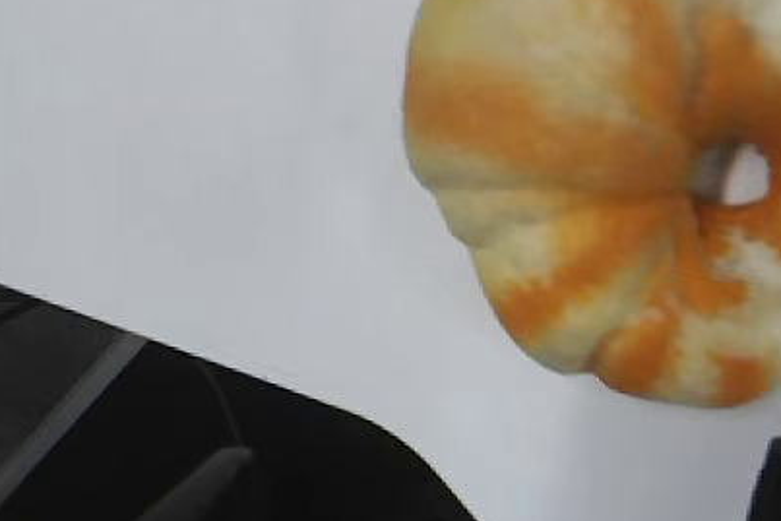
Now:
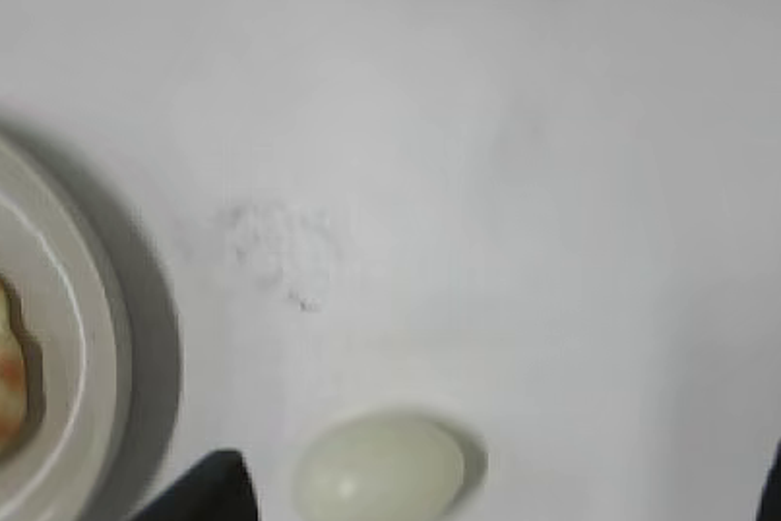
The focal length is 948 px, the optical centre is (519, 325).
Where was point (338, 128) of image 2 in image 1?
out of view
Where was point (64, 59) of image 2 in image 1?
out of view
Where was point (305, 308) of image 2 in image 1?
out of view
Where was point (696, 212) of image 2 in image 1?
out of view
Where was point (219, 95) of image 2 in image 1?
out of view
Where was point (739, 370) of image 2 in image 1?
out of view
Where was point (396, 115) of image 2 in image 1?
out of view
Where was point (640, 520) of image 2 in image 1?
out of view
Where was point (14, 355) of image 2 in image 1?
out of view
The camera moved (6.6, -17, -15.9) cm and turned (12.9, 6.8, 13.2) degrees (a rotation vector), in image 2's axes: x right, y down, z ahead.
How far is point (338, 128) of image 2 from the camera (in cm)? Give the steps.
In image 1: out of view, so can't triangulate
Depth ≈ 35.2 cm
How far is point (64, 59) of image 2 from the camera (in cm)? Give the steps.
In image 1: out of view, so can't triangulate
Depth ≈ 36.0 cm
